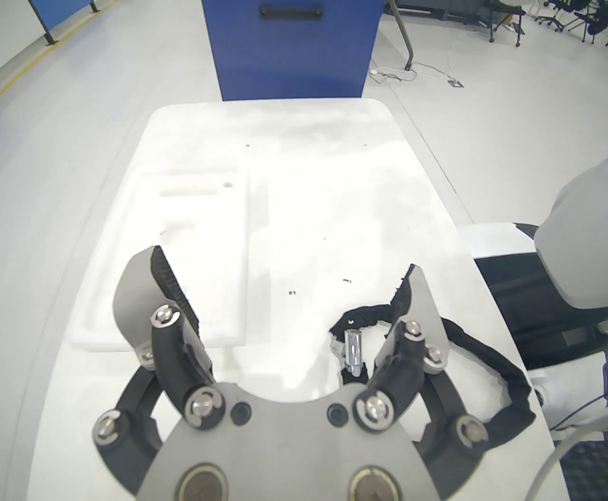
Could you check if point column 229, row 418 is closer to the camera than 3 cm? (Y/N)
N.

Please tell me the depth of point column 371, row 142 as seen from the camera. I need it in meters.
0.497 m.

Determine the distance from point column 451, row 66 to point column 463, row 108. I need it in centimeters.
82.4 cm.

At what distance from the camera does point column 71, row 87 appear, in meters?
1.849 m.

